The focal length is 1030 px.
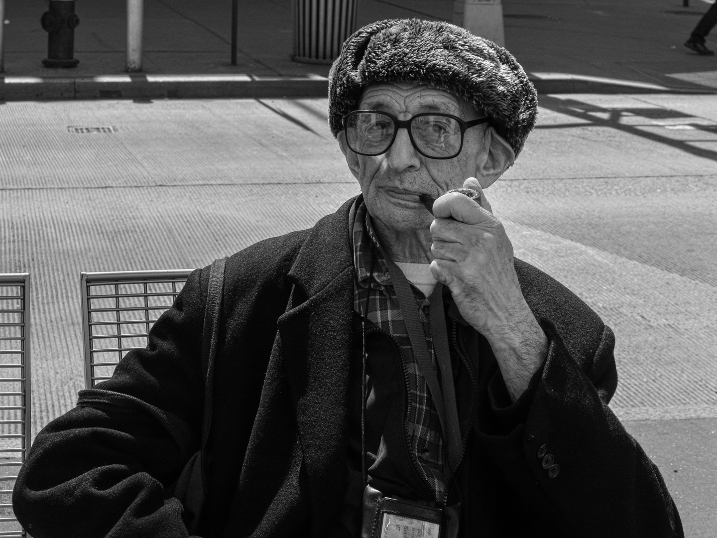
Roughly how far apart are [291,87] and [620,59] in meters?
5.89

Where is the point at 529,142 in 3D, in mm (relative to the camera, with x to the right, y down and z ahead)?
(1687, -1249, 10214)

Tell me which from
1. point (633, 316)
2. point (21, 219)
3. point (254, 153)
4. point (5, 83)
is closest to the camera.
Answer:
point (633, 316)

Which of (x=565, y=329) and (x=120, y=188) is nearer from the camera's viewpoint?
(x=565, y=329)

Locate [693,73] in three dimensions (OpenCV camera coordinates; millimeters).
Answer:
(4872, -2836, 15025)

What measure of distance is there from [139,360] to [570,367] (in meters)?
0.94

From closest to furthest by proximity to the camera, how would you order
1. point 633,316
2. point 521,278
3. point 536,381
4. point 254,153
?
point 536,381 → point 521,278 → point 633,316 → point 254,153

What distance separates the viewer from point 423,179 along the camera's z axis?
232cm

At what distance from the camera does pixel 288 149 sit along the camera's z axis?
9452 mm

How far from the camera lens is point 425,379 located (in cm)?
223

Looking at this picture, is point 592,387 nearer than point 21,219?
Yes

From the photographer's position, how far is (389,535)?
2152 millimetres

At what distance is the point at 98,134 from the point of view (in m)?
9.82

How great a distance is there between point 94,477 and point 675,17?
843 inches

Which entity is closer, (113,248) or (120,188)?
(113,248)

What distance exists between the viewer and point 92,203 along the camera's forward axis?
7.36 metres

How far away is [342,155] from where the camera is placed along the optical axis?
30.4 feet

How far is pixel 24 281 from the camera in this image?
276cm

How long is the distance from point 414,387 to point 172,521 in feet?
1.92

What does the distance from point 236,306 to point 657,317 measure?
12.9 ft

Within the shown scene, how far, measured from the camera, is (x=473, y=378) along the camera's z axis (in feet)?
7.36

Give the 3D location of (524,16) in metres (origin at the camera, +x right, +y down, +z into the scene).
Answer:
(3.26, -4.95, 20.27)

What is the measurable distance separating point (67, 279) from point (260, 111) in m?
5.88
